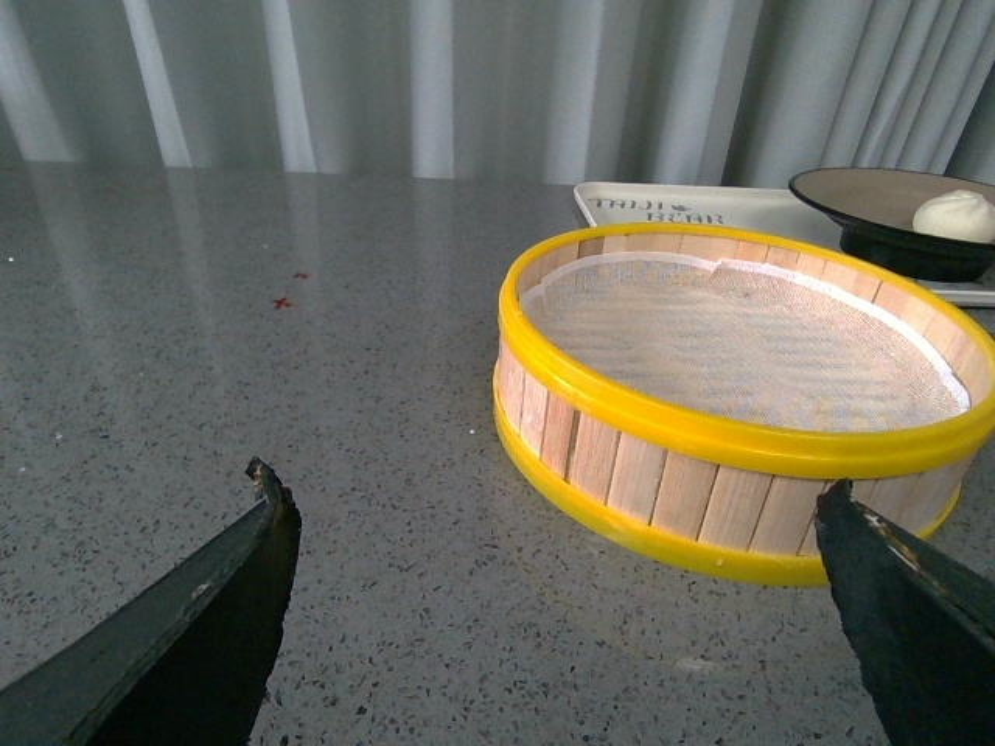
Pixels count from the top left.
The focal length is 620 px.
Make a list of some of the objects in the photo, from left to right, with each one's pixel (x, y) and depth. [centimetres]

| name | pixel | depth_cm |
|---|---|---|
| yellow rimmed wooden basket | [687, 488] | 22.0 |
| white tray | [773, 212] | 67.7 |

